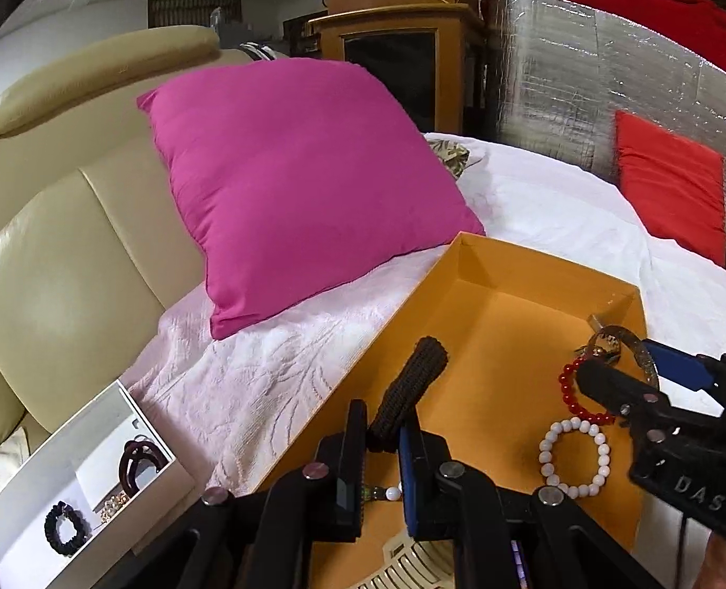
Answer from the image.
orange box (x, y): (481, 290)
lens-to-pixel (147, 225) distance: 317 millimeters
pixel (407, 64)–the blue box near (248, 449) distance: not in the image
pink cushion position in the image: (292, 185)
